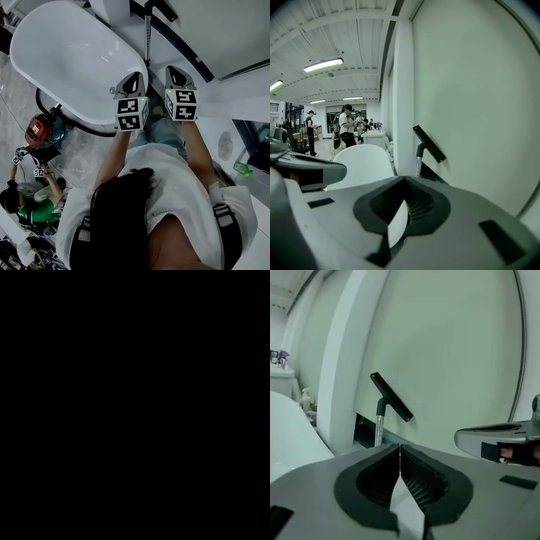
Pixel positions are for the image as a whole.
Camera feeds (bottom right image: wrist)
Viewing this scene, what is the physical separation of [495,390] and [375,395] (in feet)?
1.831

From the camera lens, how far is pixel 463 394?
40.9cm

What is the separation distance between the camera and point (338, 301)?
78.3 centimetres

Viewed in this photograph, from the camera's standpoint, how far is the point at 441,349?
424mm

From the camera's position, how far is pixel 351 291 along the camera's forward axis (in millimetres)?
431

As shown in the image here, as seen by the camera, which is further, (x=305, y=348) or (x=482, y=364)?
(x=305, y=348)

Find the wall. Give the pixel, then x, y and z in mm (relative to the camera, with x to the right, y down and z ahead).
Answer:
(457, 312), at (236, -390, 369)

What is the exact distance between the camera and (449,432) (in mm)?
447

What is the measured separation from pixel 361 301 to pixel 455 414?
786 millimetres

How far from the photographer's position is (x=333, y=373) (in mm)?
529

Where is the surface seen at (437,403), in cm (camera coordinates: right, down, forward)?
(13.4, -0.3, 45.9)

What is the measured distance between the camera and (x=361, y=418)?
103.6 cm

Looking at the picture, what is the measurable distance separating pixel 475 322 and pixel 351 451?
42.00 inches

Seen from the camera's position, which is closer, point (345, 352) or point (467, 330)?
point (467, 330)

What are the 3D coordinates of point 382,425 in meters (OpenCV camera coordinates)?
(-0.092, 0.088, 0.470)

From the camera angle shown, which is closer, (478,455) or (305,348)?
(478,455)

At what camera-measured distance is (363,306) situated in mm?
495

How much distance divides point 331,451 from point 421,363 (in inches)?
29.81
